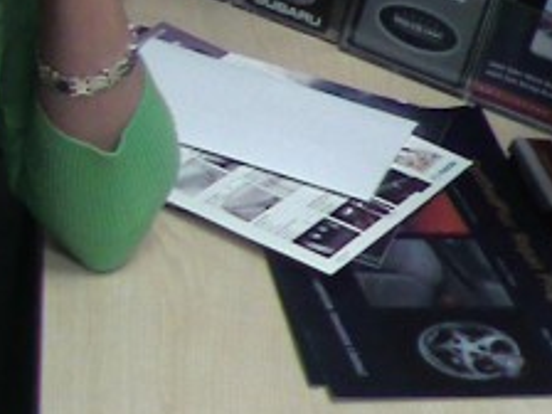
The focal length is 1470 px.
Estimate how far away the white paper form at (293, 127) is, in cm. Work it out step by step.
Edge pixels: (140, 51), (412, 136)
Actual span: about 24.5 cm
Span in pixels = sqrt((412 - 140)^2 + (136 - 51)^2) = 285 px
Depth = focal length * actual span / span in pixels = 1470 * 24.5 / 285 = 126.4 cm
